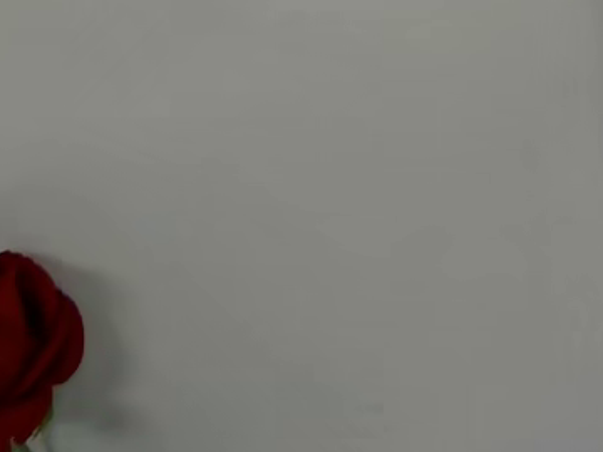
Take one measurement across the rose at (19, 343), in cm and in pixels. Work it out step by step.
True span ≈ 8.3 cm
Edges: (19, 255), (19, 442)
Span in pixels = 442 - 255 = 187 px
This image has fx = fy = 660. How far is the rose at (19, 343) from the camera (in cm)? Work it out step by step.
Depth = focal length * true span / span in pixels = 660 * 8.3 / 187 = 29.3 cm
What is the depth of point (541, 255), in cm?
27.3
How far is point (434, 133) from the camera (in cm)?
27.1
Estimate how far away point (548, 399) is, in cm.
28.4
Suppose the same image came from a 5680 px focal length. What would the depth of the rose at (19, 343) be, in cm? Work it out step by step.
Depth = focal length * true span / span in pixels = 5680 * 8.3 / 187 = 252.1 cm
